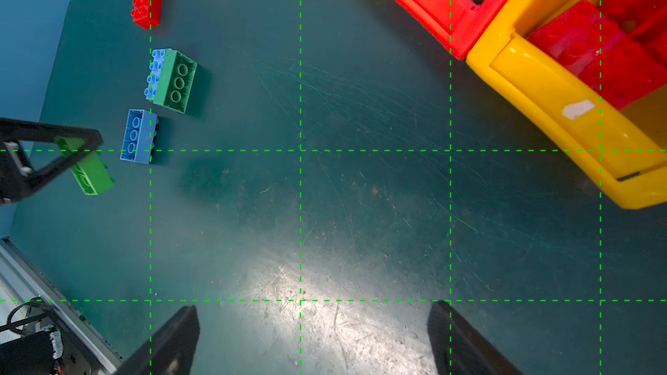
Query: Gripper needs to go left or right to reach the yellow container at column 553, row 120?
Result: Easy: right.
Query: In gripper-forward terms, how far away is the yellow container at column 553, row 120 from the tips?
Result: 82 mm forward.
